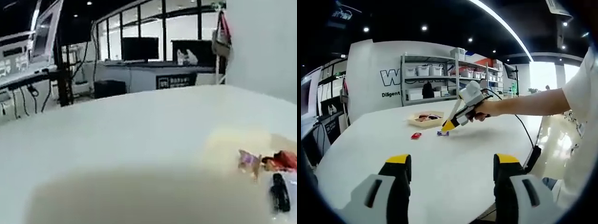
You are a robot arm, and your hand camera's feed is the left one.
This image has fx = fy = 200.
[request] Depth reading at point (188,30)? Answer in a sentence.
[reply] The distance from the camera to point (188,30) comes out to 365.7 cm.
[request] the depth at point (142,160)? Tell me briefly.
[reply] The camera depth at point (142,160) is 27.1 cm.
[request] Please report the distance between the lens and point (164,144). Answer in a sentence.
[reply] The estimated depth of point (164,144) from the camera is 31.7 cm.
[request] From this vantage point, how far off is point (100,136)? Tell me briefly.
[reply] By my estimate, point (100,136) is 35.3 cm from the camera.
